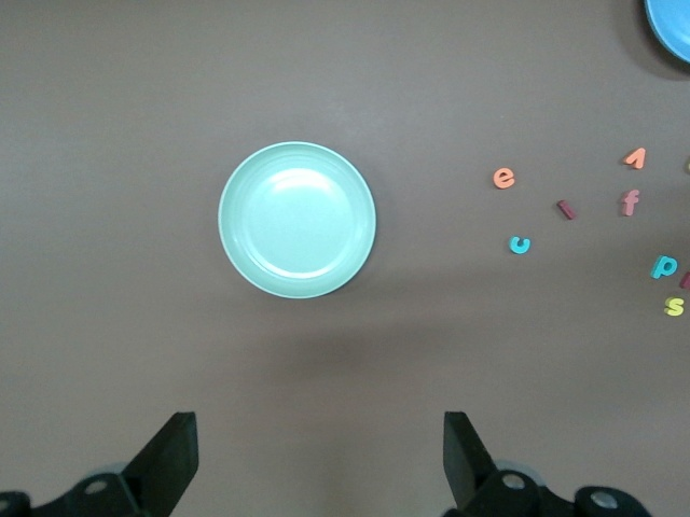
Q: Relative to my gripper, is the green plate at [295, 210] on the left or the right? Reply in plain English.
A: Left, as far as I can tell.
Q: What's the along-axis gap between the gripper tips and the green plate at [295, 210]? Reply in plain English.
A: 386 millimetres or so.
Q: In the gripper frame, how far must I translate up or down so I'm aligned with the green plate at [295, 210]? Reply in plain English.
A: 97 millimetres up.
